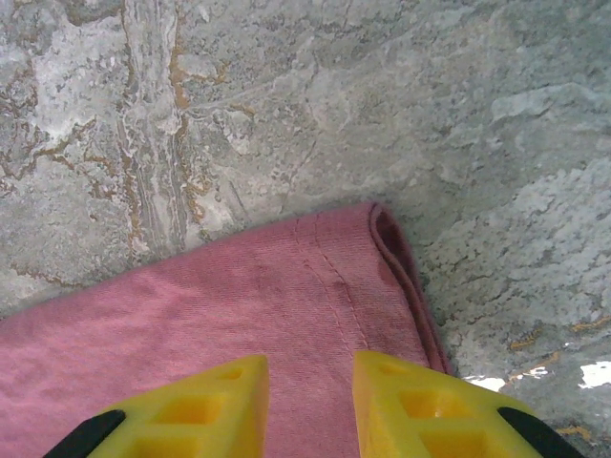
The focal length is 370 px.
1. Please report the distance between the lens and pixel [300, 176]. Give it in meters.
roughly 0.106m
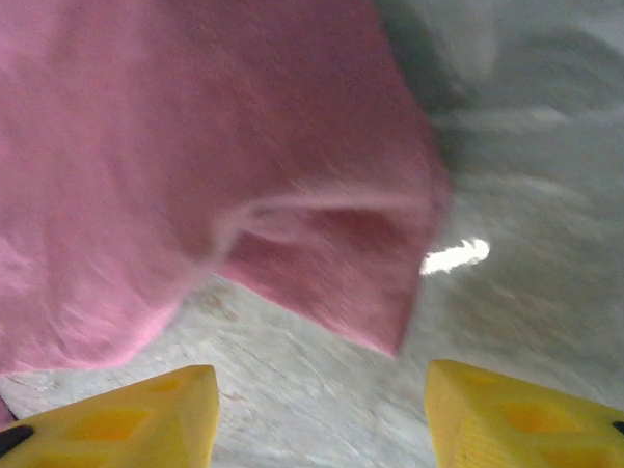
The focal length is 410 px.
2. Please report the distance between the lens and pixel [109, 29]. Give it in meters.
roughly 0.098m
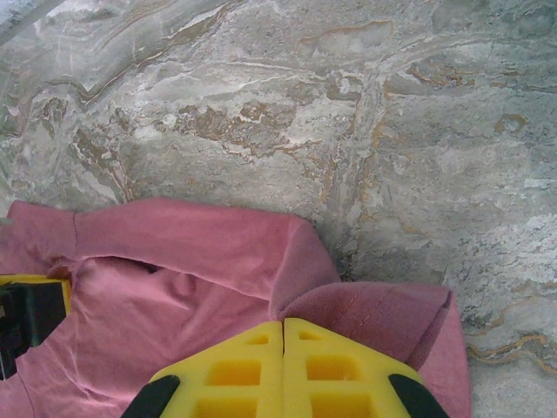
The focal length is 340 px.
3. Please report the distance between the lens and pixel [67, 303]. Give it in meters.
roughly 0.336m
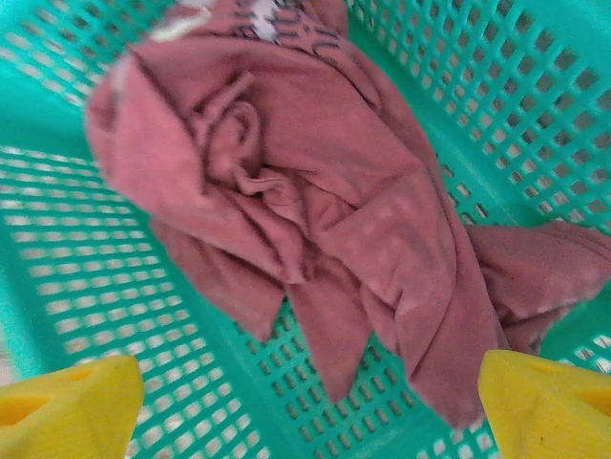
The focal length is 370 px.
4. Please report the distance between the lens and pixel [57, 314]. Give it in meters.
roughly 0.174m
